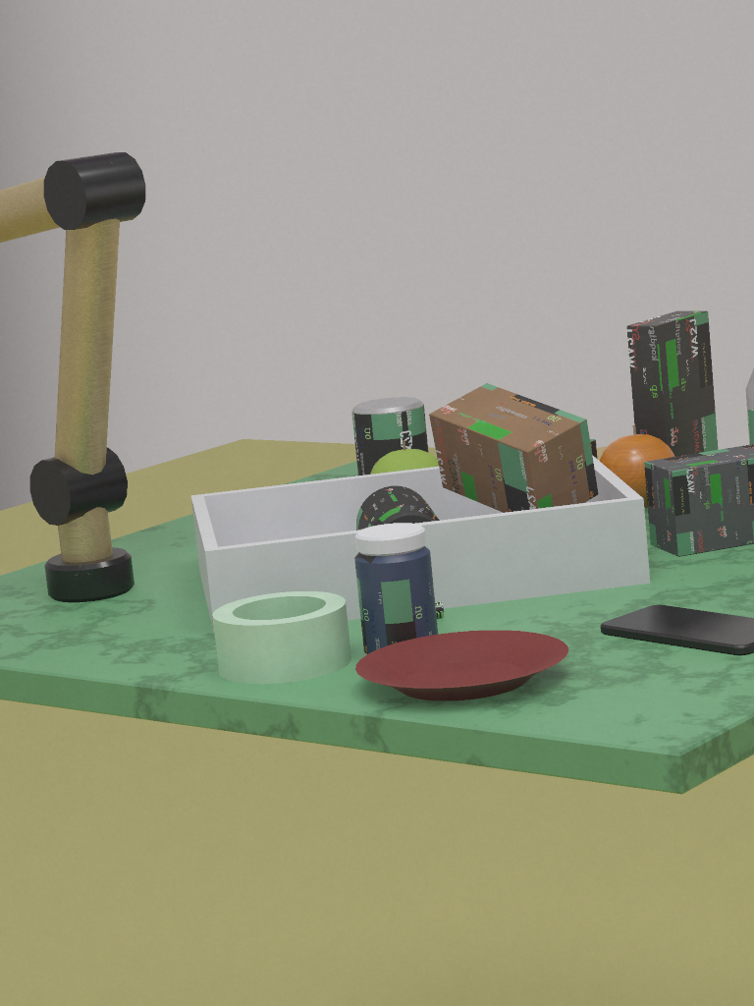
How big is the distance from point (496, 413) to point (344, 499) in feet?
0.72

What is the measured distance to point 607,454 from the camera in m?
2.56

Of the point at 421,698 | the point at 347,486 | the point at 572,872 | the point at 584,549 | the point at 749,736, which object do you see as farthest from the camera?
the point at 572,872

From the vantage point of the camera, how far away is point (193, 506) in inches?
95.18

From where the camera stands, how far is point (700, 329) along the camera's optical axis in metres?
2.65

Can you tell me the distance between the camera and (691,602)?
86.09 inches

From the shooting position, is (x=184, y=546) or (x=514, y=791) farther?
(x=514, y=791)

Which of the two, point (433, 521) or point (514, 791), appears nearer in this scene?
point (433, 521)

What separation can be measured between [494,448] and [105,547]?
390 mm

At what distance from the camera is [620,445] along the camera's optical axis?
8.375 feet

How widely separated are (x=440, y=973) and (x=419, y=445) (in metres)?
1.48

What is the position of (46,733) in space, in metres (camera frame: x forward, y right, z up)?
(5.438, -0.687, -0.479)

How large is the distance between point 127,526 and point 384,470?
4979 millimetres

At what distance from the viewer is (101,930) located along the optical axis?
4247 millimetres

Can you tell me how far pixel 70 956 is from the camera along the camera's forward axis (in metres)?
4.15

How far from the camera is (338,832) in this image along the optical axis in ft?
15.15

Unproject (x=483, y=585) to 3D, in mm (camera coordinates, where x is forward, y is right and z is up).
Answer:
(2251, 92, -71)
